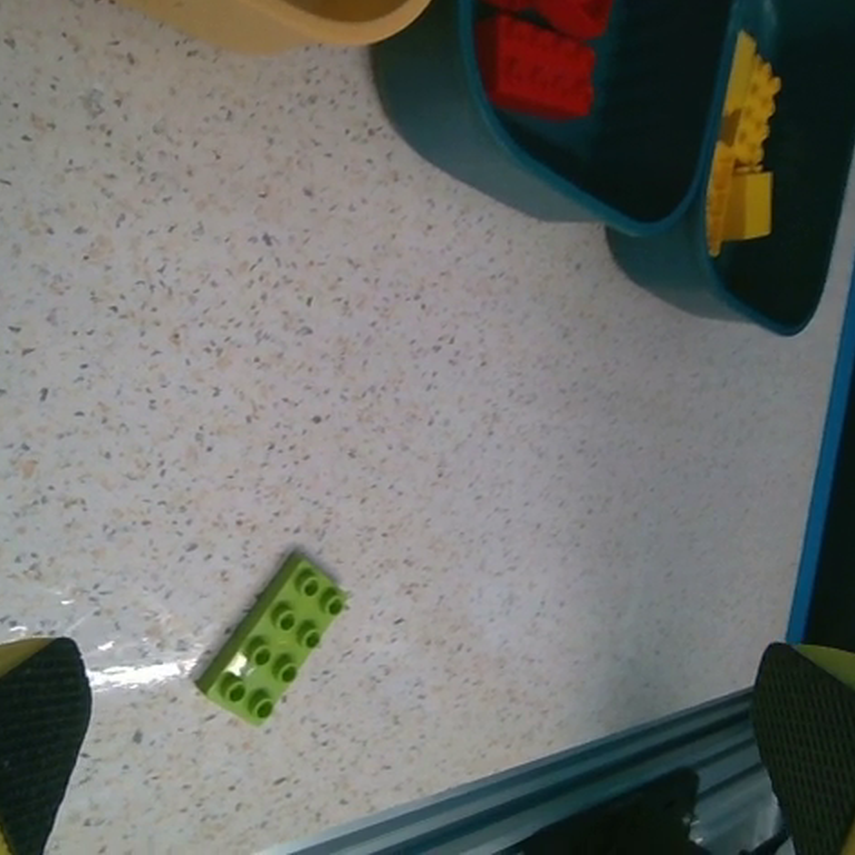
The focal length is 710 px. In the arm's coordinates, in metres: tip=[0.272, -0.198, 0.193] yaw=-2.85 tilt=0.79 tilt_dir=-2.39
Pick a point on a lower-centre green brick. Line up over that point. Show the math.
Lower-centre green brick: pixel (276, 638)
Spot straight below the gripper: (48, 462)
Offset right in the picture ~ 0.075 m
Offset up in the picture ~ -0.081 m
Picture right, in the arm's axes = (cos(yaw), sin(yaw)) = (cos(-2.85), sin(-2.85)) = (-0.958, -0.287)
Picture up, in the arm's axes = (-sin(yaw), cos(yaw)) = (0.287, -0.958)
Move = offset right * picture right + offset up * picture up = 0.075 * (-0.958, -0.287) + (-0.081) * (0.287, -0.958) = (-0.095, 0.056) m
Goal = tip + move = (0.272, -0.198) + (-0.095, 0.056) = (0.177, -0.142) m
Distance to move = sqrt((-0.095)**2 + 0.056**2) = 0.110 m
Lined up before the move (within 0.02 m)? 0.110 >= 0.02, so no
